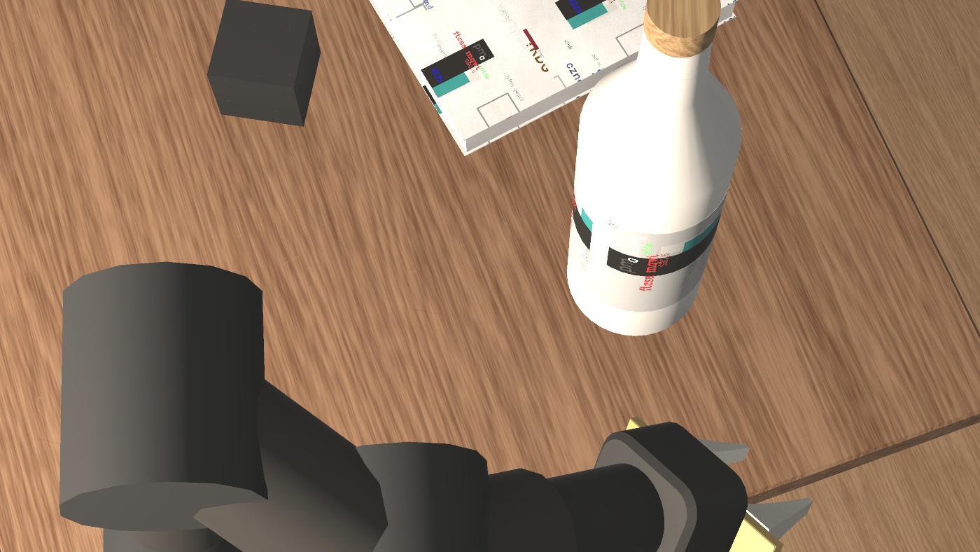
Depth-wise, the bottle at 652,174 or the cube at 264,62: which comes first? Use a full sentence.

Measured from the camera, the closer of the bottle at 652,174 and the cube at 264,62 is the bottle.

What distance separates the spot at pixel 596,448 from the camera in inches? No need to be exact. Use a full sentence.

The picture puts the spot at pixel 596,448 at a depth of 37 inches.

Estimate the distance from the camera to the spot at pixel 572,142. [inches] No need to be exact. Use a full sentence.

The camera sees the spot at pixel 572,142 at a depth of 39 inches.

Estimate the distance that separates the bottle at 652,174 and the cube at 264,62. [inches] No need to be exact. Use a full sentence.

The Euclidean distance from the bottle at 652,174 to the cube at 264,62 measures 11 inches.

